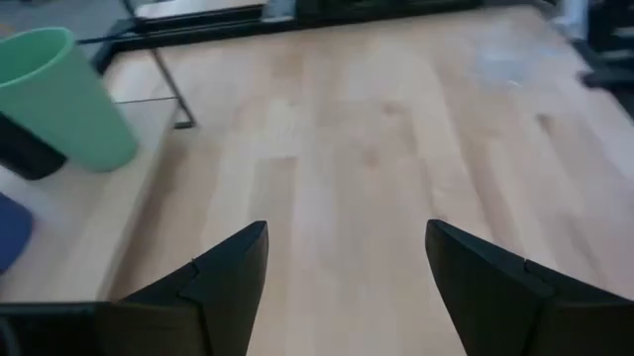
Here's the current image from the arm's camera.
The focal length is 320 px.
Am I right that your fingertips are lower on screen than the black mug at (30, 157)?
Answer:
Yes.
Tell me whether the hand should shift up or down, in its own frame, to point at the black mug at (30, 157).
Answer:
It's down in the gripper's frame.
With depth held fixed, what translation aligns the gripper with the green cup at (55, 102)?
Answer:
0.225 m left and 0.028 m up.
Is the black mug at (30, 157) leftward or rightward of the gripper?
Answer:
Left, that's it.
